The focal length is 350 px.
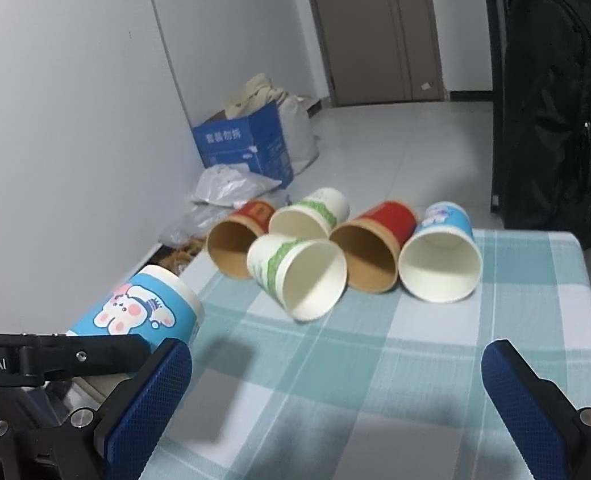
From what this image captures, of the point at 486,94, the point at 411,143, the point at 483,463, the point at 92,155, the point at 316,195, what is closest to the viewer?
the point at 483,463

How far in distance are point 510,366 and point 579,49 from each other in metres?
0.368

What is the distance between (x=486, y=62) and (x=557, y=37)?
81.81 inches

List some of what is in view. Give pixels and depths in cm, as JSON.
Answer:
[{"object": "blue cardboard box", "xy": [244, 144], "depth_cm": 129.0}, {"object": "black bag", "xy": [560, 101], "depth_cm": 28.4}, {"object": "checked tablecloth", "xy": [386, 357], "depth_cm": 25.1}]

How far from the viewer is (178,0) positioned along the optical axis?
116.1cm

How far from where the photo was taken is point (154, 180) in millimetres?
1198

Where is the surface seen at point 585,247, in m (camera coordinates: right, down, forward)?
(0.385, 0.010, 0.351)

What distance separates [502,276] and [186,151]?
128.1cm

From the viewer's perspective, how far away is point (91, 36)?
85.4 cm

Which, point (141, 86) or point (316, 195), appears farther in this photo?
point (141, 86)

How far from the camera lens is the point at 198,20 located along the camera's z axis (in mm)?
1291

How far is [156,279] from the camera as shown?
0.191 metres

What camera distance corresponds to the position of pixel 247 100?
143.8 cm

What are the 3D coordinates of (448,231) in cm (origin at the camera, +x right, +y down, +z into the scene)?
(11.6, -0.7, 25.0)

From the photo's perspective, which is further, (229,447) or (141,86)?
(141,86)

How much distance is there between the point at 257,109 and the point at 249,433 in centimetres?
136.5

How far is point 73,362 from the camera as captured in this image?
0.117 metres

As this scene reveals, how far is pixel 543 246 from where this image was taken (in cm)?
28.8
